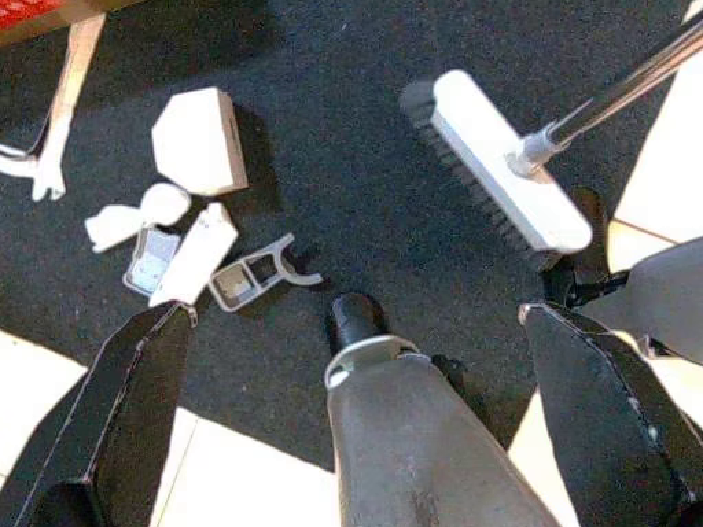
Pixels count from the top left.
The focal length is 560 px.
Depth-wise, of the white scraps at (162,205) and pixel (681,430), the nearer is pixel (681,430).
Between pixel (699,457) and pixel (511,214), the lens is nearest to pixel (699,457).
The vector from pixel (699,457) to the white scraps at (162,205) has a length of 59.7 cm.
Relative to the camera, pixel (673,221) sits at a depth of 64.9 cm.
